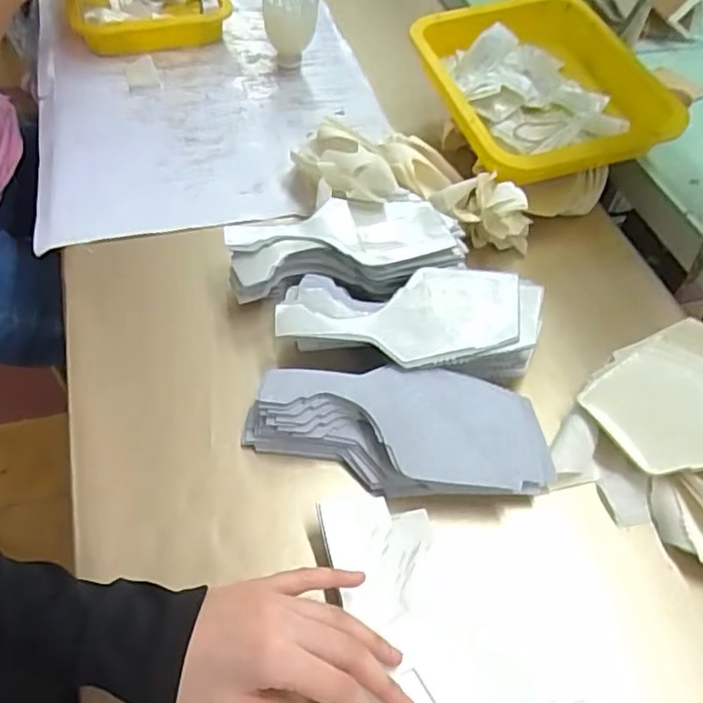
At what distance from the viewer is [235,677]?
301 millimetres

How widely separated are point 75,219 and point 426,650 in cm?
48.7

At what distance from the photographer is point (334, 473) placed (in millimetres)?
455

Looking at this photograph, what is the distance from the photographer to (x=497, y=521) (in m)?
0.444

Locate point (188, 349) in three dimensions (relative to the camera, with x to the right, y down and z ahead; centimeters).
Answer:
(-13.8, -0.1, 53.2)

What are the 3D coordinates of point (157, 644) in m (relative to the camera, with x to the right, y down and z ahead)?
(-0.098, 0.148, 0.306)

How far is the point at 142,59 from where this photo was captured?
75.6 centimetres

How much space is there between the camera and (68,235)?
0.580 meters

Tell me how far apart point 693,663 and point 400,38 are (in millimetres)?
970

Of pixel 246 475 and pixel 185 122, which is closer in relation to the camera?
pixel 246 475

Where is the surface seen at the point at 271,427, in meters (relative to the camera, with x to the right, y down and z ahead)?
(-0.058, 0.055, 0.451)

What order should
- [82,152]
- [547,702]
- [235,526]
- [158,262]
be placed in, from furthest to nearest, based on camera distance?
[82,152], [158,262], [235,526], [547,702]

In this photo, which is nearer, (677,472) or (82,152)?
(677,472)

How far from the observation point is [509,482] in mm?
425

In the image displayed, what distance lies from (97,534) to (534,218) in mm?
469

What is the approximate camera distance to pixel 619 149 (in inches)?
23.98

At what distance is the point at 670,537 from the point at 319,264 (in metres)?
0.332

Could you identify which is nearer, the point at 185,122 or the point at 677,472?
the point at 677,472

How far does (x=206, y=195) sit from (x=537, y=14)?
39.1cm

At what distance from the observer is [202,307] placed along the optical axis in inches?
22.11

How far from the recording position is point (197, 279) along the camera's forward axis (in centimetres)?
58.4

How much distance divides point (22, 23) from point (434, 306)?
1.115 metres

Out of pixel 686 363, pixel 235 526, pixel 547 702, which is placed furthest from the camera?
pixel 686 363
